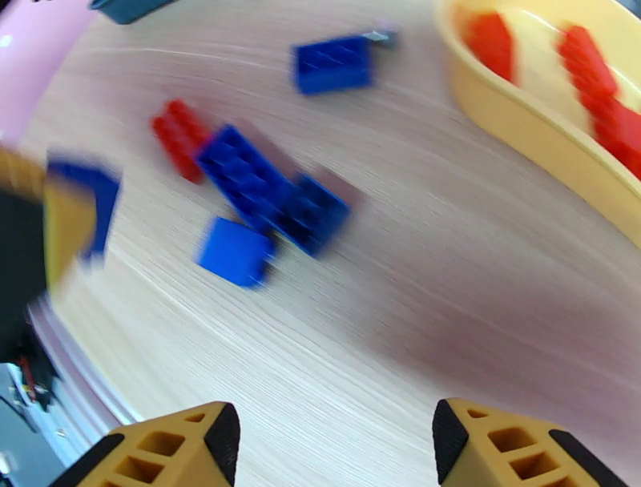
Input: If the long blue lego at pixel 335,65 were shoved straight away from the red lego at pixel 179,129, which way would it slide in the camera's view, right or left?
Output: right
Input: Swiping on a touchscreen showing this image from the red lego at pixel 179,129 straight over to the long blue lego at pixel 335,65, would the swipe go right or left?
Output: right
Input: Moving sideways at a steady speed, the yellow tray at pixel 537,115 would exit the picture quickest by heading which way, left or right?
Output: right
